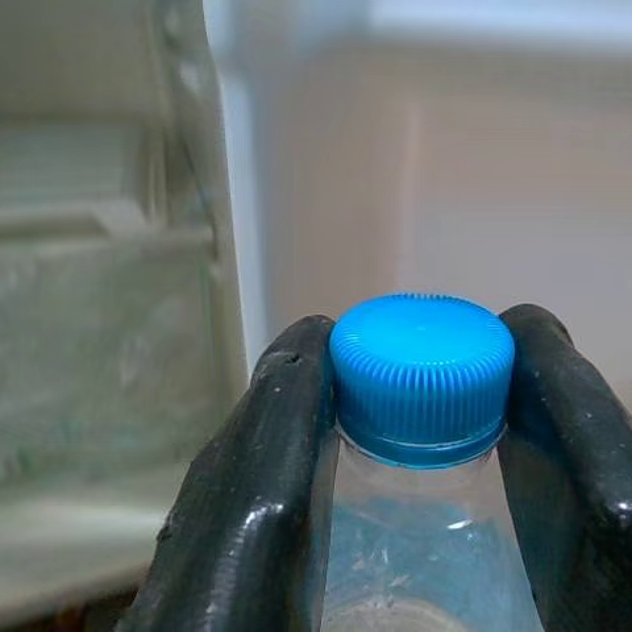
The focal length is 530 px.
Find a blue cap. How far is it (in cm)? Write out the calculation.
Position in the image: (421, 353)
Edges: (337, 381), (508, 381)
Size in the image = 508 - 337 = 171 px
Real size ≈ 2.6 cm
Distance = focal length × real size / size in the image = 530 × 2.6 / 171 = 8.1 cm
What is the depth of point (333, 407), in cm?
8.0
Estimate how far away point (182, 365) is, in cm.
43.9
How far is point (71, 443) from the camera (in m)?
0.441
